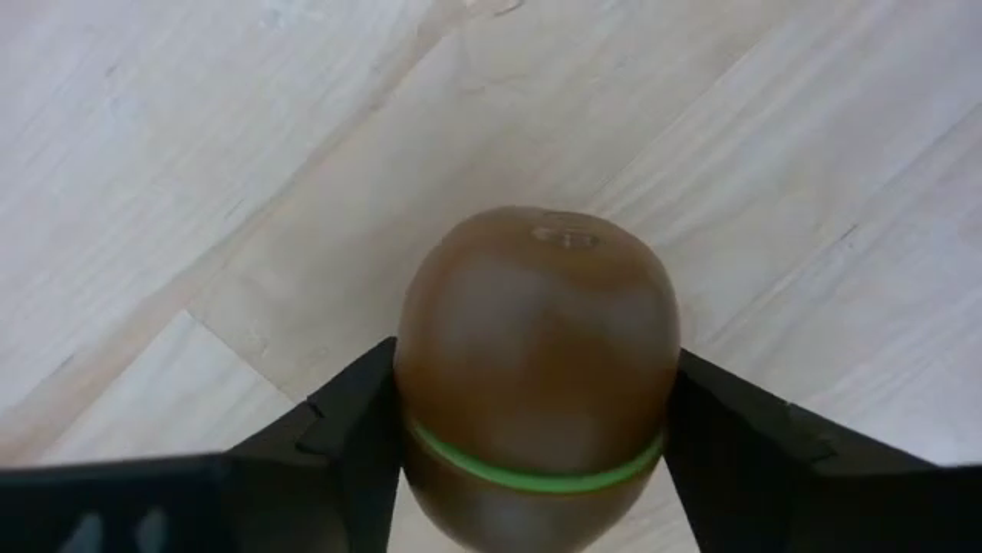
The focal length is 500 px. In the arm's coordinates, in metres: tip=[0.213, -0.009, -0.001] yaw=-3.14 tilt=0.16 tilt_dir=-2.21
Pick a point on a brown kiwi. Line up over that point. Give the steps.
Brown kiwi: pixel (536, 390)
Spot straight below the gripper: (540, 368)
Offset right in the image ≈ -0.007 m
Offset up in the image ≈ 0.009 m (as if seen from straight overhead; perspective puts the point's pixel below the landing spot)
Image right, in the arm's axes = (cos(yaw), sin(yaw)) = (cos(-3.14), sin(-3.14)) = (-1.000, -0.002)
Image up, in the arm's axes = (-sin(yaw), cos(yaw)) = (0.002, -1.000)
Move = offset right × image right + offset up × image up = -0.007 × (-1.000, -0.002) + 0.009 × (0.002, -1.000) = (0.007, -0.009) m
Target = tip + move = (0.213, -0.009) + (0.007, -0.009) = (0.220, -0.018) m
Length of the move = √(0.007² + (-0.009)²) = 0.011 m
Lined up before moving (within 0.02 m)? 0.011 < 0.02, so yes
